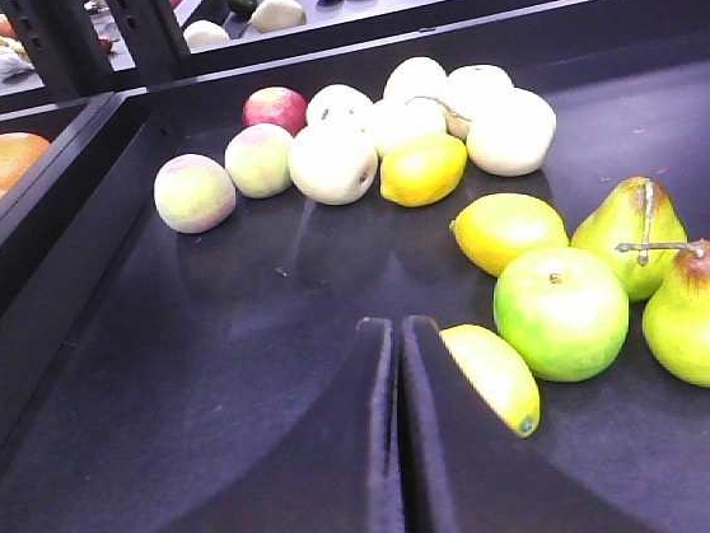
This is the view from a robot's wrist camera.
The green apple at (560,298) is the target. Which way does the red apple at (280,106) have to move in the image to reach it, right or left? Right
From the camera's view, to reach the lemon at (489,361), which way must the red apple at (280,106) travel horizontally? Right
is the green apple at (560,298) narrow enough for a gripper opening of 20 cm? Yep
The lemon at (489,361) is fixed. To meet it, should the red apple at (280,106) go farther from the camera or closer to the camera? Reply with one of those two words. Closer
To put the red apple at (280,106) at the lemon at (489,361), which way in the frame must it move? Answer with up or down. Down
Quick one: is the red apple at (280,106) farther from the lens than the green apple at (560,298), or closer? Farther
